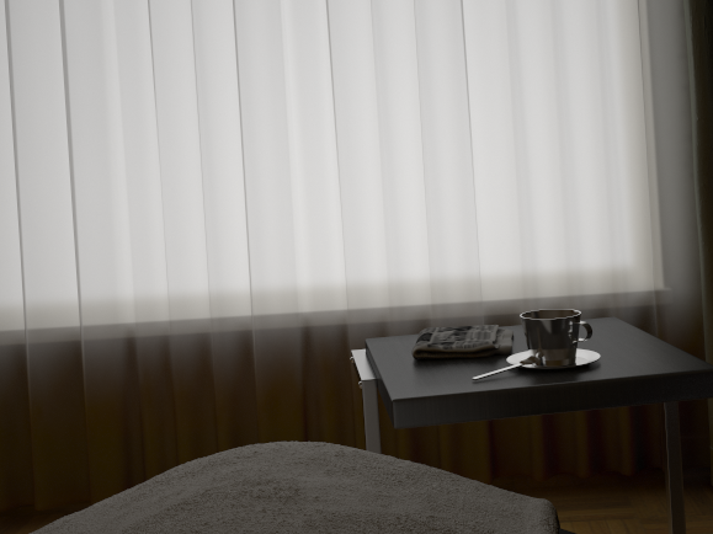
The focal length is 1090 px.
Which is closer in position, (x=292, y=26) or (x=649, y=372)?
(x=649, y=372)

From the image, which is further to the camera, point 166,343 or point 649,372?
point 166,343

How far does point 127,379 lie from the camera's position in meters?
2.81

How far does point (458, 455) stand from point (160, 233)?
3.03ft

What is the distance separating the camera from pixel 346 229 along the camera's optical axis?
2.68 metres

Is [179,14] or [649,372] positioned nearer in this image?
[649,372]

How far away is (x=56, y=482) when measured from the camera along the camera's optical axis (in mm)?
2821

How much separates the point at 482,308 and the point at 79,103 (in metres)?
1.11

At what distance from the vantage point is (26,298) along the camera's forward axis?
275cm

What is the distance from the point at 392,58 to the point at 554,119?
1.40ft

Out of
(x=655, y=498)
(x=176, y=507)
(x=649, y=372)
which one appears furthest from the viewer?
(x=655, y=498)

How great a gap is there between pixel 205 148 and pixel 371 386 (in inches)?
40.3

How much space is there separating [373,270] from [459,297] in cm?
22

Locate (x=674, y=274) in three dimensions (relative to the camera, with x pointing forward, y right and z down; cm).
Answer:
(263, 78, 2)

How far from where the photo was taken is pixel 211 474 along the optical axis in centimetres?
135

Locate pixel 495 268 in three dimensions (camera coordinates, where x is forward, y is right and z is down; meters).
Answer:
(2.70, 0.35, 0.00)

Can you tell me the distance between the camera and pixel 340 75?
8.65 feet

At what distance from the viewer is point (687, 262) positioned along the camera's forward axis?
2.64m

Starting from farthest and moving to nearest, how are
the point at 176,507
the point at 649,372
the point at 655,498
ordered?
the point at 655,498, the point at 649,372, the point at 176,507

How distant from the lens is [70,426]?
283 centimetres

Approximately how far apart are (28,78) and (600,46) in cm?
141

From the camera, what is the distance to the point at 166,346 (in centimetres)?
278

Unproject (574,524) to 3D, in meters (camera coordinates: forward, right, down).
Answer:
(2.50, 0.49, 0.58)
